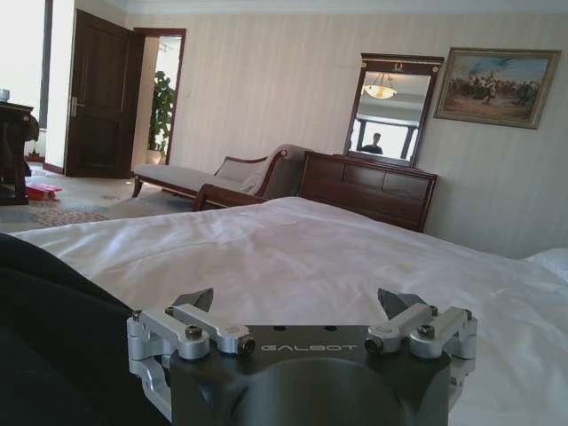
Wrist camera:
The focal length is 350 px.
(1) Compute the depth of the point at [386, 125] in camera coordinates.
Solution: ~3.322 meters.
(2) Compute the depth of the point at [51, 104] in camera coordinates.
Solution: ~4.438 meters.
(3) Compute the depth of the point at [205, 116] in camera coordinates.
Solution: ~4.327 meters.
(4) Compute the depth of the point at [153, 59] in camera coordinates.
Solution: ~5.045 meters.
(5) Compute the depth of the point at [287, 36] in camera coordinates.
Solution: ~3.747 meters.
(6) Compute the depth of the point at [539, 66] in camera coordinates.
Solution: ~2.776 meters.
